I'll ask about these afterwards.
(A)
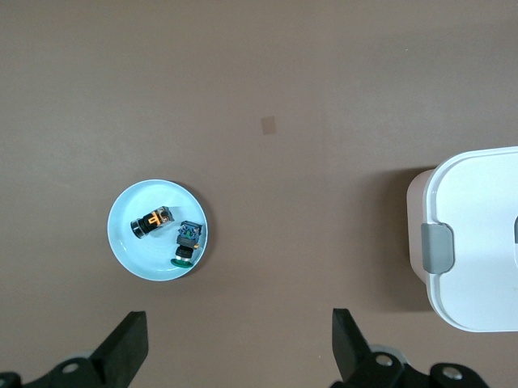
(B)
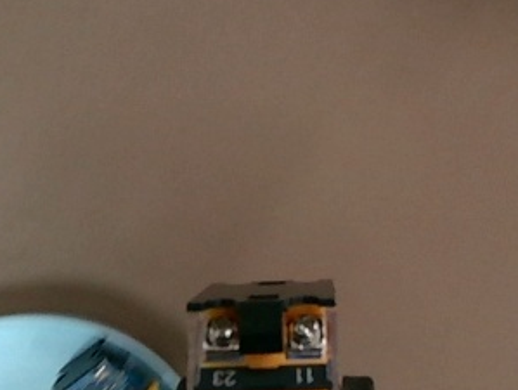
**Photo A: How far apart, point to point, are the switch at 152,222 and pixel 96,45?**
33.3 cm.

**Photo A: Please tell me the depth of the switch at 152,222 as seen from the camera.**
53.5 cm.

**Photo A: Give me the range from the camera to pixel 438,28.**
51.5 cm.

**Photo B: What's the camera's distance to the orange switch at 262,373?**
13.1 cm.

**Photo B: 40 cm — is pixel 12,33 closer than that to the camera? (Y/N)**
Y.

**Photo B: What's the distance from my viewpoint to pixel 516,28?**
34.6 cm.

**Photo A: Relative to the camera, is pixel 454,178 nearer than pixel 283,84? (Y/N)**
Y.

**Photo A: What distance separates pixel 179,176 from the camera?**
56.4 cm.

